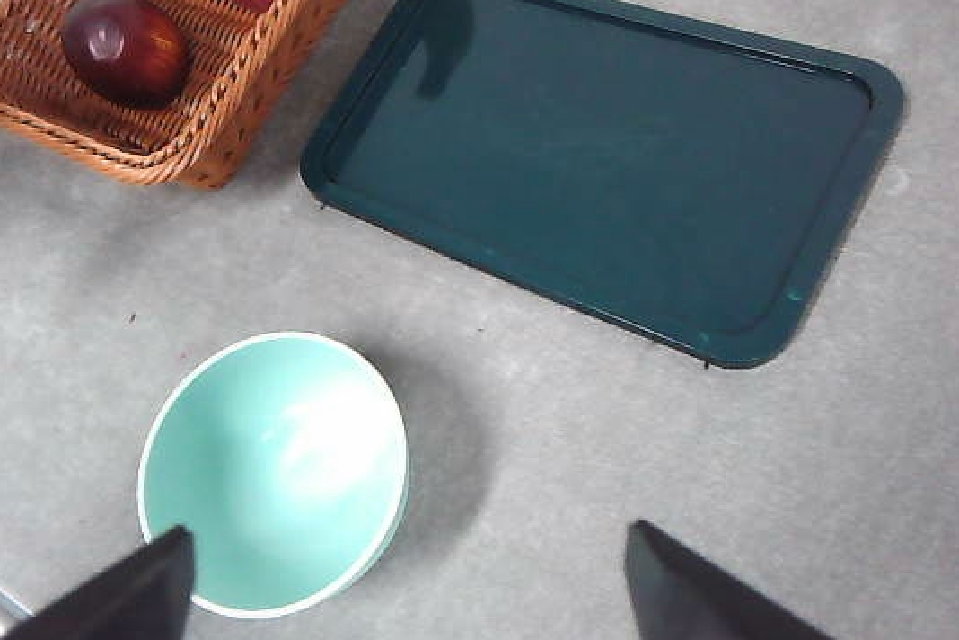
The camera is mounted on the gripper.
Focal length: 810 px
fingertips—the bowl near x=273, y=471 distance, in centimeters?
about 28 cm
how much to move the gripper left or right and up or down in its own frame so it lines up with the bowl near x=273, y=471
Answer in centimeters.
left: 7 cm, down: 12 cm
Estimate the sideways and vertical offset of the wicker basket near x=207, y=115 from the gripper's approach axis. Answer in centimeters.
left: 10 cm, up: 4 cm
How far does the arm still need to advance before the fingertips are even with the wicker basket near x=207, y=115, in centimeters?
about 32 cm
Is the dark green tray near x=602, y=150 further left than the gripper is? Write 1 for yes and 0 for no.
0
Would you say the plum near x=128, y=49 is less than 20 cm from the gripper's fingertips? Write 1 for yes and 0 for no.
0
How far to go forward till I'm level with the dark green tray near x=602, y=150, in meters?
about 0.31 m
